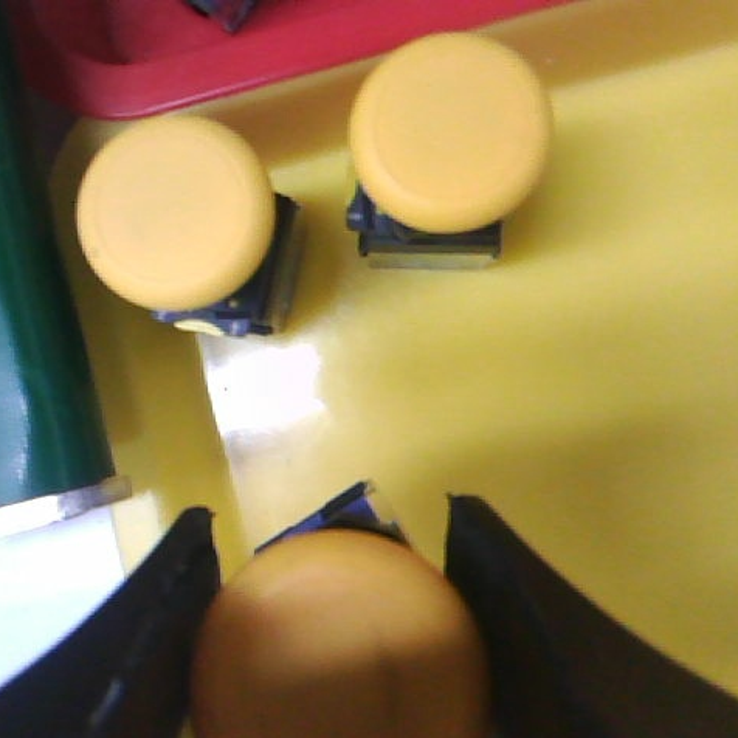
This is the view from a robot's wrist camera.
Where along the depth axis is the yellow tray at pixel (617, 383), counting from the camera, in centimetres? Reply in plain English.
In camera coordinates, the yellow tray at pixel (617, 383) has a depth of 21.3 cm.
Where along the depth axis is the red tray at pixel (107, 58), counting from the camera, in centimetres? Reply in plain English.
In camera coordinates, the red tray at pixel (107, 58) has a depth of 21.5 cm.
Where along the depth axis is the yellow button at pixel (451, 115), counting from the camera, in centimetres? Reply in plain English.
In camera coordinates, the yellow button at pixel (451, 115) has a depth of 14.4 cm.
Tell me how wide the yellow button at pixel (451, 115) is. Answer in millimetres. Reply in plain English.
A gripper closing on the yellow button at pixel (451, 115) needs an opening of about 37 mm.
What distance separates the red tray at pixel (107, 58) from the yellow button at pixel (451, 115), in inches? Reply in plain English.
Straight-line distance, the red tray at pixel (107, 58) to the yellow button at pixel (451, 115): 4.6 in.
